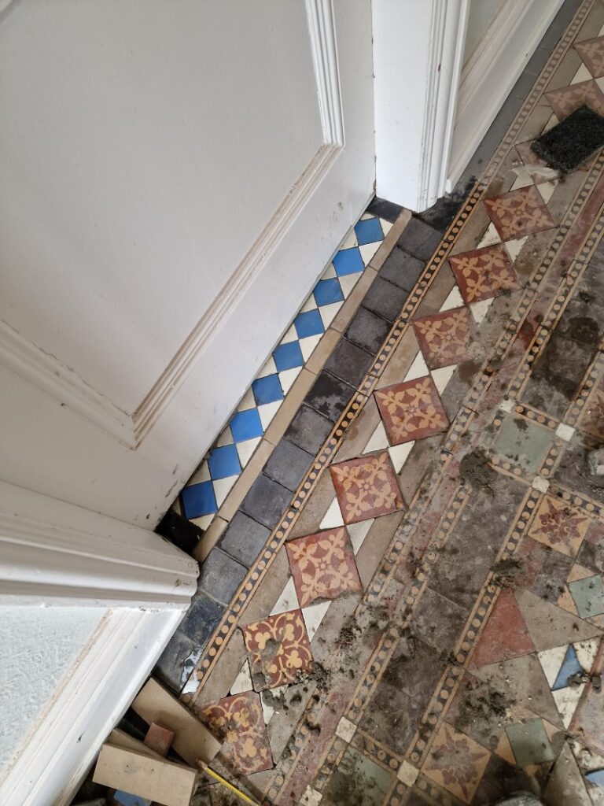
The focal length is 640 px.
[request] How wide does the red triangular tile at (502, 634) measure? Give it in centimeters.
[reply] 10.0 centimeters.
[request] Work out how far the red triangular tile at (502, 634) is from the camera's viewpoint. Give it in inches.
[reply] 37.7 inches.
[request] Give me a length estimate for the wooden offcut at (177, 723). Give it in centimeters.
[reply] 15.0 centimeters.
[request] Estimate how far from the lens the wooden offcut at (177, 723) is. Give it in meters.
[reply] 0.972 meters.
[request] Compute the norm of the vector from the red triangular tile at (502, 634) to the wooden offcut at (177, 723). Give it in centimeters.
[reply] 50.8 centimeters.
